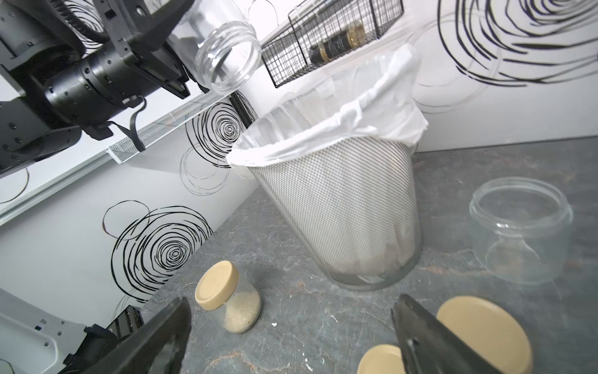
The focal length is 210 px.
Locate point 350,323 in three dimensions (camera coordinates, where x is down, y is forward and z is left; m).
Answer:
(0.202, 0.330, -0.092)

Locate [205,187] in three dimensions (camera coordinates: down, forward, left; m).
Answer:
(0.004, 0.837, 0.350)

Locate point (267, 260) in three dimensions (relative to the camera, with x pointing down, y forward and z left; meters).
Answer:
(0.176, 0.530, 0.065)

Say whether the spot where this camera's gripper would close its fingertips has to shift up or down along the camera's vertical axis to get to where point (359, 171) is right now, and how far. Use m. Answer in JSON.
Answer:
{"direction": "up", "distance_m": 0.066}

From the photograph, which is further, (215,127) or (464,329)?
(215,127)

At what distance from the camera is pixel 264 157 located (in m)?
0.228

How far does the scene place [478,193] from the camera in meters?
0.275

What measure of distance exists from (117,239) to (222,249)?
1.069 feet

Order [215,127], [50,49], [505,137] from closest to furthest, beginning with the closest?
[50,49]
[505,137]
[215,127]

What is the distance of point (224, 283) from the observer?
36.7cm

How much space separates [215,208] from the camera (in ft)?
2.841

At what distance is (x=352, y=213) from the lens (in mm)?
267

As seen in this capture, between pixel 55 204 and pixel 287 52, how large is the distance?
2.474ft

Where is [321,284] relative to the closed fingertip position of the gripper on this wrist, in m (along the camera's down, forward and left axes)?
(0.128, 0.313, -0.055)

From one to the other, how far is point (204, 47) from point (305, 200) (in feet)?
0.619

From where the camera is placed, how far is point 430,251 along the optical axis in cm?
35.4

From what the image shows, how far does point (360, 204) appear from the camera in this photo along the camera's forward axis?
0.262 metres

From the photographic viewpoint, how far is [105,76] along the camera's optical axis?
22.0cm

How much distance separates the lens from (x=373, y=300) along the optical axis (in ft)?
1.117

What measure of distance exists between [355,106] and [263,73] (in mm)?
674

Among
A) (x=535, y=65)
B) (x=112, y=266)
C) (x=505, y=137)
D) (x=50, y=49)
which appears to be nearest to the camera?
(x=50, y=49)

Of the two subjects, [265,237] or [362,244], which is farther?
[265,237]

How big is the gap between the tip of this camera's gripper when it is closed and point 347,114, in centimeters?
15.9

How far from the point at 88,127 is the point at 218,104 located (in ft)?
2.203

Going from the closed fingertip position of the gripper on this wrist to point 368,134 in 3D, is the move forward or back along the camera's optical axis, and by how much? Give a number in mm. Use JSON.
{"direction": "forward", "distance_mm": 115}

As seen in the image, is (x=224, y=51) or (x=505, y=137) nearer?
(x=224, y=51)

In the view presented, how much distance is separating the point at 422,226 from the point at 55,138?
0.559m
